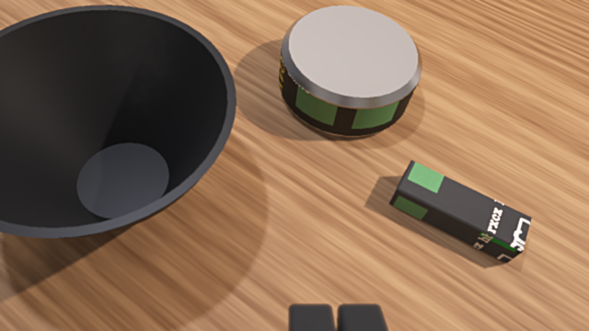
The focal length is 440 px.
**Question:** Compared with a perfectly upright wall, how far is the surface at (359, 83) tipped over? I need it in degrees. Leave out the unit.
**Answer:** 90

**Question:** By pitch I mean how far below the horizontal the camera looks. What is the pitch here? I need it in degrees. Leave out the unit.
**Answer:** 57

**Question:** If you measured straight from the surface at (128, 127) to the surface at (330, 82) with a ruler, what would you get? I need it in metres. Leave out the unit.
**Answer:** 0.115

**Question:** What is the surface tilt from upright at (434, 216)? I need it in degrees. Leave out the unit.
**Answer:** 0

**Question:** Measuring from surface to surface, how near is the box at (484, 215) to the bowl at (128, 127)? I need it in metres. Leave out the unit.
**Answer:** 0.096

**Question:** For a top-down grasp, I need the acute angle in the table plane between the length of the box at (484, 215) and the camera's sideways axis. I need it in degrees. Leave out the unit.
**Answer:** 29

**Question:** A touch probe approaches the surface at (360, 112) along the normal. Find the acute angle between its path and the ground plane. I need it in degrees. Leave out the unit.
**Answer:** 1

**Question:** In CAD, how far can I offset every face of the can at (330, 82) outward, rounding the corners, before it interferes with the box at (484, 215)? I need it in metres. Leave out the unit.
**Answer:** 0.030

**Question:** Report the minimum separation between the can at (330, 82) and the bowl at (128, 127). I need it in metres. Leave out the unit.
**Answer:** 0.053

